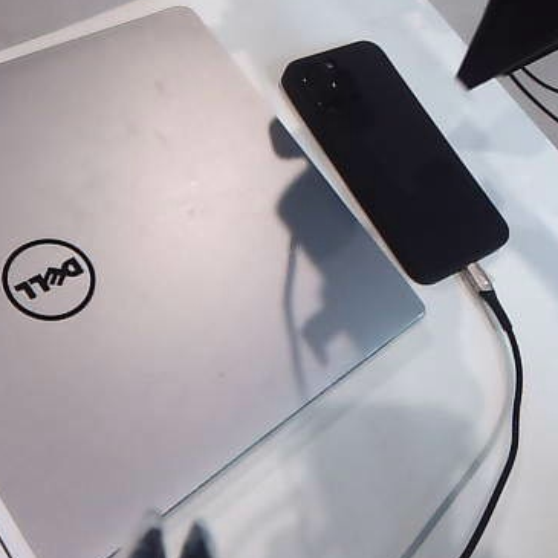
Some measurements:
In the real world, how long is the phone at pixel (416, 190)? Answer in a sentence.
I make the phone at pixel (416, 190) about 16.2 cm.
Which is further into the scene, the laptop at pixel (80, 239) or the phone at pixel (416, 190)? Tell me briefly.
The phone, I'd say.
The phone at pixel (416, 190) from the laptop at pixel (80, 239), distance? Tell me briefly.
Close to 20.2 cm.
